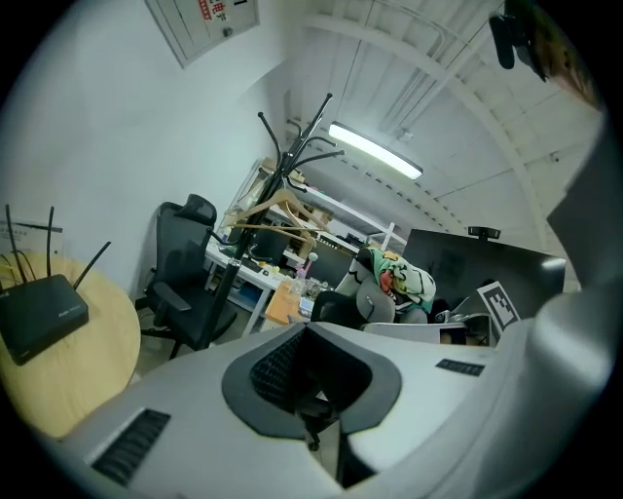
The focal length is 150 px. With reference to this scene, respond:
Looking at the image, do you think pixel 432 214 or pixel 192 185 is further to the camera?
pixel 432 214

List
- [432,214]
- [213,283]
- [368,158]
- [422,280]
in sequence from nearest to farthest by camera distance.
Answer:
1. [422,280]
2. [213,283]
3. [368,158]
4. [432,214]

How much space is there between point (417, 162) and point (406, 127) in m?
0.588

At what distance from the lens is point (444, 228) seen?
8.480 feet

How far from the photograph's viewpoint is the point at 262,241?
1.551 meters

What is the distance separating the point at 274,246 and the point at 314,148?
2136mm

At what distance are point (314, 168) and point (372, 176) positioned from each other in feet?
3.605

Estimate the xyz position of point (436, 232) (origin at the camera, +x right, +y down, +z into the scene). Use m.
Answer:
(1.019, -0.104, 0.966)

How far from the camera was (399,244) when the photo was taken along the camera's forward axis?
6.608 ft

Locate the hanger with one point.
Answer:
(277,210)

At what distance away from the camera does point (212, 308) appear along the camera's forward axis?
496 millimetres

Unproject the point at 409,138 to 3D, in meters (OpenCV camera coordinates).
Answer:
(0.953, -1.017, 1.064)

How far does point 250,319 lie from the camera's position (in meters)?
1.173

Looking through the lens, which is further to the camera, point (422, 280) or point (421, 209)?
point (421, 209)

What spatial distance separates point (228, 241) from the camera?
4.904 feet

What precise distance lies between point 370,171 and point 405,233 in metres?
1.647

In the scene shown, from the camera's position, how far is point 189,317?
0.679 meters

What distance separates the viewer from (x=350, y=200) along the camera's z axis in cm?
293.3
